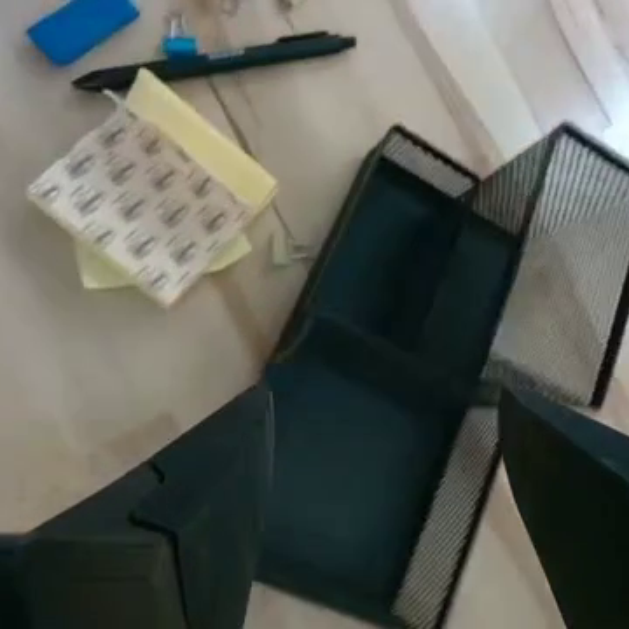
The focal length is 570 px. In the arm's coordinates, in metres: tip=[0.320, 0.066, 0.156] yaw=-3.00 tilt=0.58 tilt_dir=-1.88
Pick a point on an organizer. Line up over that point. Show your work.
Organizer: at (460, 268)
Spot straight below the gripper: (268, 404)
Error right in the image ≈ 0.101 m
Error up in the image ≈ 0.072 m
Image right, in the arm's axes = (cos(yaw), sin(yaw)) = (cos(-3.00), sin(-3.00)) = (-0.990, -0.141)
Image up, in the arm's axes = (-sin(yaw), cos(yaw)) = (0.141, -0.990)
Move = error right · image right + error up · image up = 0.101 · (-0.990, -0.141) + 0.072 · (0.141, -0.990) = (-0.090, -0.086) m
Goal = tip + move = (0.320, 0.066) + (-0.090, -0.086) = (0.230, -0.020) m
Distance to move = √((-0.090)² + (-0.086)²) = 0.124 m
Lined up before moving (within 0.02 m)? 0.124 ≥ 0.02, so no
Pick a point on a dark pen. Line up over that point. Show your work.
Dark pen: at (311, 44)
Spot straight below the gripper: (268, 404)
Error right in the image ≈ 0.016 m
Error up in the image ≈ 0.185 m
Image right, in the arm's axes = (cos(yaw), sin(yaw)) = (cos(-3.00), sin(-3.00)) = (-0.990, -0.141)
Image up, in the arm's axes = (-sin(yaw), cos(yaw)) = (0.141, -0.990)
Move = error right · image right + error up · image up = 0.016 · (-0.990, -0.141) + 0.185 · (0.141, -0.990) = (0.010, -0.185) m
Goal = tip + move = (0.320, 0.066) + (0.010, -0.185) = (0.330, -0.119) m
Distance to move = √(0.010² + (-0.185)²) = 0.185 m
Lined up before moving (within 0.02 m)? 0.185 ≥ 0.02, so no
